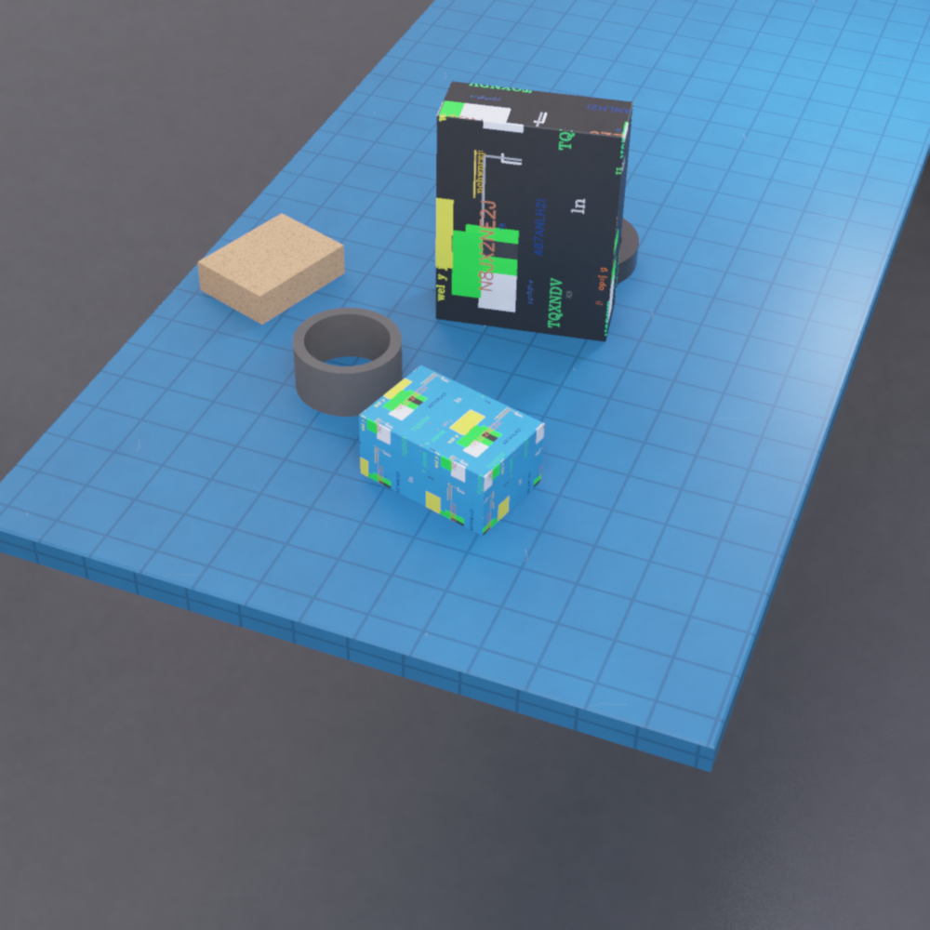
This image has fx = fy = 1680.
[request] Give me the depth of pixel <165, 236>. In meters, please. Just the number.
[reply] 3.04
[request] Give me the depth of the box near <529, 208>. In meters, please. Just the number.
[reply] 1.47
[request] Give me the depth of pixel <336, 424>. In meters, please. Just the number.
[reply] 1.46
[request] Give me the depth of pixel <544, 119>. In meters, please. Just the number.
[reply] 1.43
